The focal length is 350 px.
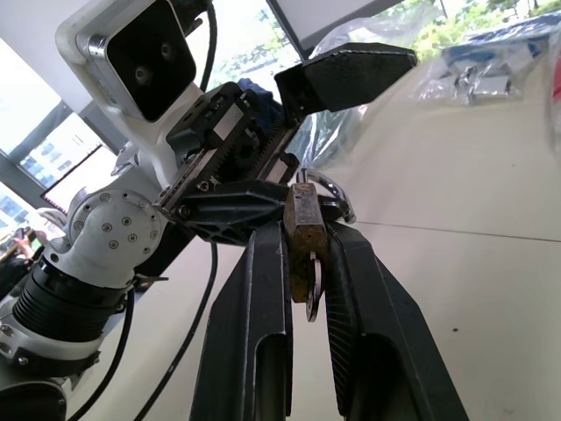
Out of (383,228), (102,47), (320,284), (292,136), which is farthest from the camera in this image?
(383,228)

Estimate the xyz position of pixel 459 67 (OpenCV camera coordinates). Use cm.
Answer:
(24.8, -19.5, 46.1)

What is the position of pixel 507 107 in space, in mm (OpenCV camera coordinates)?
(254, -115, 374)

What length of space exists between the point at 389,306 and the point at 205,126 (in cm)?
11.6

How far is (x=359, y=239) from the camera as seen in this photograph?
0.263 feet

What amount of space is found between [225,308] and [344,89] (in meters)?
0.128

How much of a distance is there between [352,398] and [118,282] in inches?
7.69

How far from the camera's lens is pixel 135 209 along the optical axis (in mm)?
203

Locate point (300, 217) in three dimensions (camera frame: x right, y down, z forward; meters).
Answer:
(0.006, 0.001, 0.087)

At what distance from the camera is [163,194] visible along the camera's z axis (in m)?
0.144

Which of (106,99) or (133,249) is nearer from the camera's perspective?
(106,99)

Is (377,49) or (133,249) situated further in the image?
(133,249)

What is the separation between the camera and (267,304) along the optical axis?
6.3 centimetres

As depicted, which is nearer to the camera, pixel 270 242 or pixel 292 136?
pixel 270 242

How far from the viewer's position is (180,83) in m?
0.157

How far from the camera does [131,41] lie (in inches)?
5.24

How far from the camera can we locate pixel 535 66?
0.400m

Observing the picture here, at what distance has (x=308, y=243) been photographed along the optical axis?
8.4 centimetres

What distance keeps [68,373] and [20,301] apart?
56mm

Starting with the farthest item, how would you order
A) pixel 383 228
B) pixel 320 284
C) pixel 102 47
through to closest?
pixel 383 228, pixel 102 47, pixel 320 284

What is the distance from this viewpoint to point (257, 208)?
0.117m

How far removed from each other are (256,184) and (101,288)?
151 millimetres

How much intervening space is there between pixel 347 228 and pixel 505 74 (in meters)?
0.445
